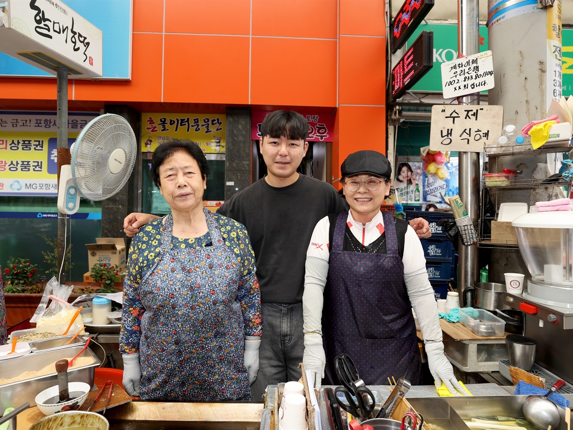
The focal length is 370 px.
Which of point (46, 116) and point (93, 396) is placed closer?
point (93, 396)

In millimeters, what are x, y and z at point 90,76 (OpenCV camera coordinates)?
(-1690, -1195, 3137)

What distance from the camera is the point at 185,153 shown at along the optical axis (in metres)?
1.87

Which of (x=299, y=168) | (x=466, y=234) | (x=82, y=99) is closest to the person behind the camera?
(x=466, y=234)

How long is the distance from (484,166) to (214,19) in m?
4.41

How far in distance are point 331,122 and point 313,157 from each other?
174cm

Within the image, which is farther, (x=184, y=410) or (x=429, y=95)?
(x=429, y=95)

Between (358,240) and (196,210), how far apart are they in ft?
2.91

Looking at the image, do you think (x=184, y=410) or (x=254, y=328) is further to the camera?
(x=254, y=328)

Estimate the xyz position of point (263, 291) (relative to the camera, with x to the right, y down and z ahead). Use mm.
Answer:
(-144, 477, 2274)

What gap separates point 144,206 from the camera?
6.27 m

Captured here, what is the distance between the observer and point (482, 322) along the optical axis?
94.7 inches

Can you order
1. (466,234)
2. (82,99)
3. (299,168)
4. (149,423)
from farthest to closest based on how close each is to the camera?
(299,168) → (82,99) → (466,234) → (149,423)

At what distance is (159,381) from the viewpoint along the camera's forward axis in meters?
1.78

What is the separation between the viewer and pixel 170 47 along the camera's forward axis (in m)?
5.55

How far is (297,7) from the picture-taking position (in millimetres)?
5681

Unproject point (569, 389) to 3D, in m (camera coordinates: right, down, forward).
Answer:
(1.24, 0.77, 1.62)

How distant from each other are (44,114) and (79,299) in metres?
4.58

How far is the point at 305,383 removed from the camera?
114 centimetres

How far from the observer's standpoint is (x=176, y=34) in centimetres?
555

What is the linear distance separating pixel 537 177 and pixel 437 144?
0.81 meters

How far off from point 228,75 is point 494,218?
4.24 m

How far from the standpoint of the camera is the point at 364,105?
5570 mm
